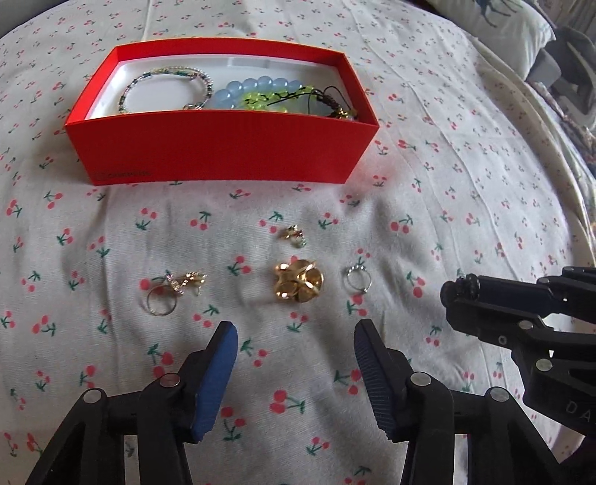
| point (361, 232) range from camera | 179 mm |
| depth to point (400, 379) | 78 mm |
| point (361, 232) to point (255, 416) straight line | 132 mm |
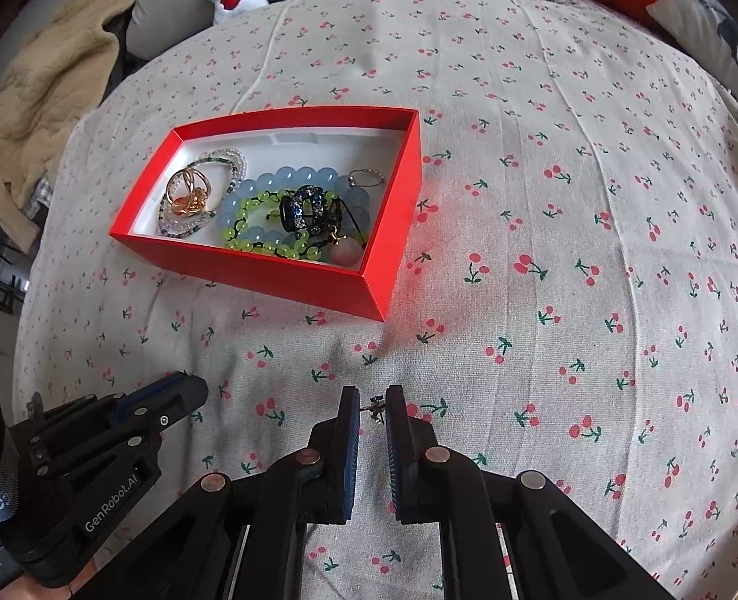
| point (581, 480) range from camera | 116 mm |
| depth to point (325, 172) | 161 mm |
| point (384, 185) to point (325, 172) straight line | 35 mm |
